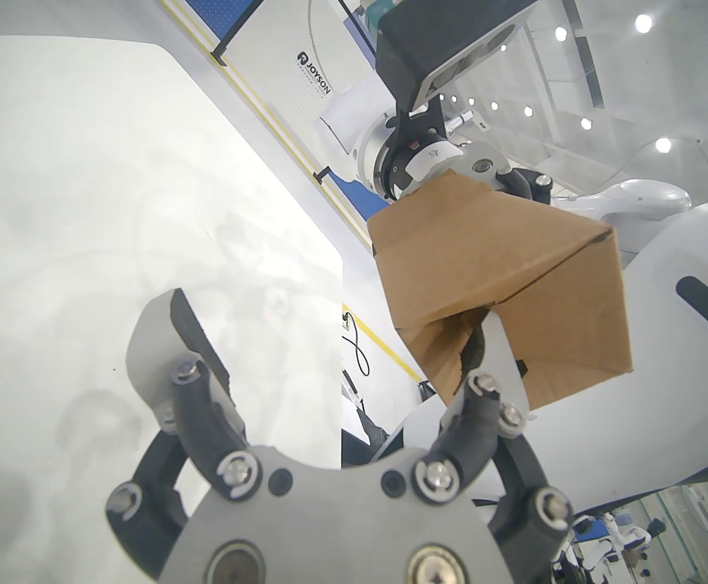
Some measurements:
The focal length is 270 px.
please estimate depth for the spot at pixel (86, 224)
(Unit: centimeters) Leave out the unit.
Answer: 22.5
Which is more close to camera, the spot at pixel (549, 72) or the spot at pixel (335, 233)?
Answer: spot at pixel (335, 233)
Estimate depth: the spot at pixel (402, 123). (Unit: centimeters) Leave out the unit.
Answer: 18.7
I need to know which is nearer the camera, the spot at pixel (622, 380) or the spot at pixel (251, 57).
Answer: spot at pixel (622, 380)
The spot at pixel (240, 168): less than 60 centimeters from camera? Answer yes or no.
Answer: Yes.
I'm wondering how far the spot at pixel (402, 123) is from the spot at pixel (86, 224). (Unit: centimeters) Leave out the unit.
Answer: 28.2
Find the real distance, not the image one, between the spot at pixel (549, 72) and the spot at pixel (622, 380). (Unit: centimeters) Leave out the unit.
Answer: 605.8
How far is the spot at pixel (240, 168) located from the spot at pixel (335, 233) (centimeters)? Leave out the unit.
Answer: 223.9
